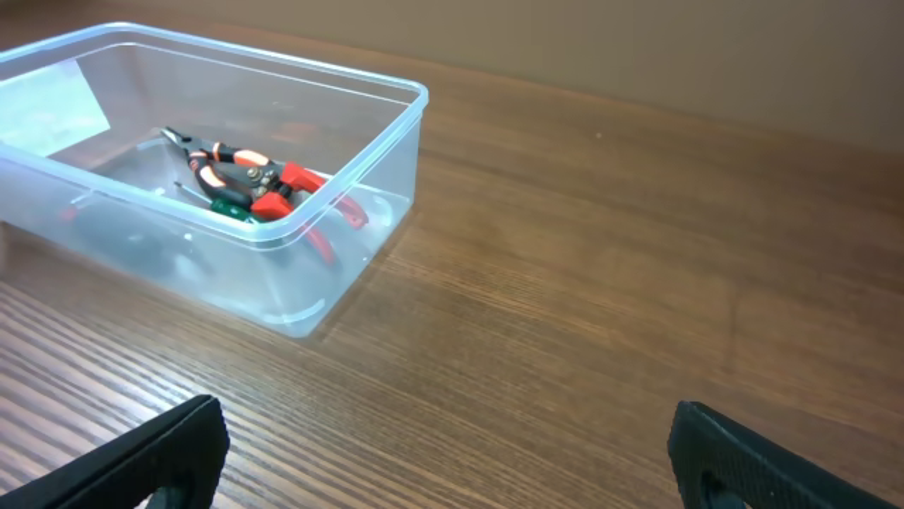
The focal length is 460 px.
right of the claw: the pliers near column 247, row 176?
nope
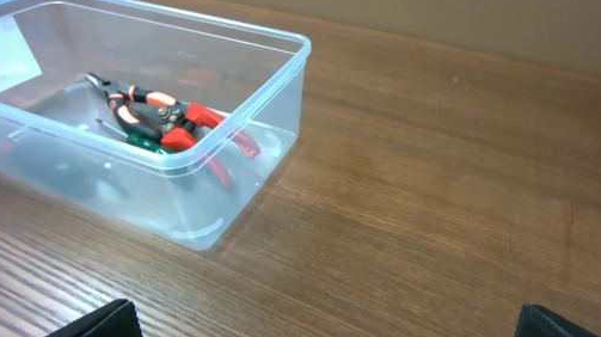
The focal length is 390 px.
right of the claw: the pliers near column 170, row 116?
nope
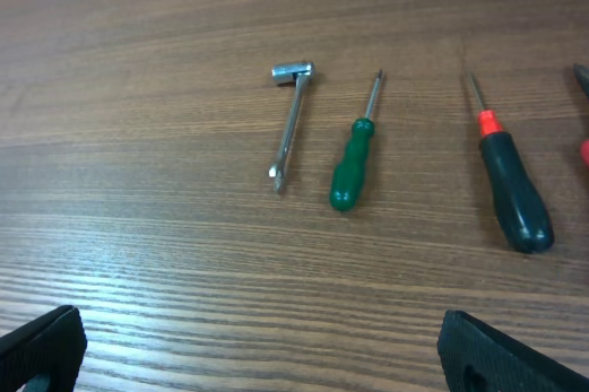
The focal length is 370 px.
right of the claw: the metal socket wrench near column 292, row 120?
yep
